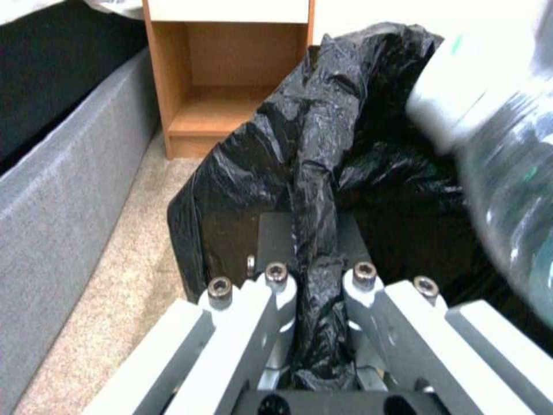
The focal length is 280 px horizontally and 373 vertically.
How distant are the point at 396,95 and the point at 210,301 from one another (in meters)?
0.13

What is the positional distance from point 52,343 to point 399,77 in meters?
0.53

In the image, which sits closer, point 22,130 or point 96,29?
point 22,130

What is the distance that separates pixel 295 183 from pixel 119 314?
0.47m

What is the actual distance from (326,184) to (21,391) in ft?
1.59

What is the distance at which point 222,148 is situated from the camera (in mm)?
146

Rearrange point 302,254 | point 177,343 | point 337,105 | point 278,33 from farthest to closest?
point 278,33
point 337,105
point 302,254
point 177,343

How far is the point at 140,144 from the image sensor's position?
759mm

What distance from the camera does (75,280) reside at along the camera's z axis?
0.47 meters

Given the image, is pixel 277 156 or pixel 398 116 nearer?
pixel 277 156

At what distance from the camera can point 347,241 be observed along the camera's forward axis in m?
0.11

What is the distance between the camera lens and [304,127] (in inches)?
4.65

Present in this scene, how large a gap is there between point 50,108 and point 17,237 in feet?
0.64

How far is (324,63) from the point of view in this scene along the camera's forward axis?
5.17 inches

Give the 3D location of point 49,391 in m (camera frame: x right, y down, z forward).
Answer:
(-0.313, 0.190, 0.381)

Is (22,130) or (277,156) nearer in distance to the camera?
(277,156)

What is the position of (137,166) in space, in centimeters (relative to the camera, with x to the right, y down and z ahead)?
(-36.5, -7.8, 73.4)

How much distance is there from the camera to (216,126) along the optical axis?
0.79 metres

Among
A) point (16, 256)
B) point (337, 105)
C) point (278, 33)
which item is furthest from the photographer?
point (278, 33)

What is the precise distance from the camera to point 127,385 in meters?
0.06

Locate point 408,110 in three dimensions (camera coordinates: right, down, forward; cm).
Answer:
(7.5, -4.1, 16.0)

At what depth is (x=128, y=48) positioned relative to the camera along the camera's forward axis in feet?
2.44

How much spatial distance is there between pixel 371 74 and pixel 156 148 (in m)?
0.80
